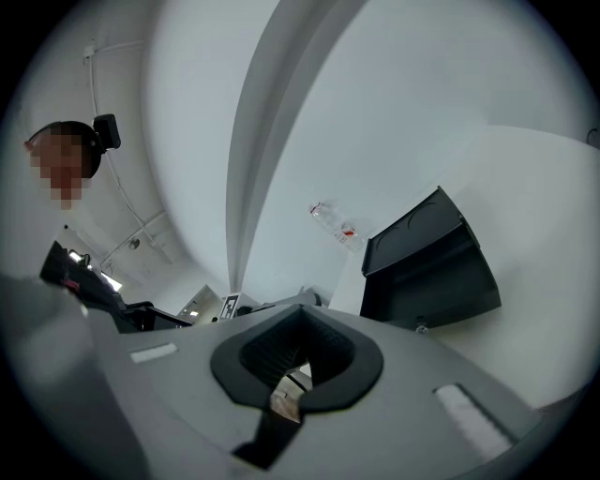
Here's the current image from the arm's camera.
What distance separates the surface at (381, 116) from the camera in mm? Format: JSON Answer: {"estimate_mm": 334}
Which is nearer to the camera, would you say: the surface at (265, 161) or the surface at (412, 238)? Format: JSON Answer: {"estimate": "surface at (412, 238)"}
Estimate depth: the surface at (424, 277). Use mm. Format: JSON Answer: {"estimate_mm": 227}
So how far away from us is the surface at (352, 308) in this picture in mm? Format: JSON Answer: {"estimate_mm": 383}
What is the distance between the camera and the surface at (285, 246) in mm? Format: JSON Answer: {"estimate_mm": 986}
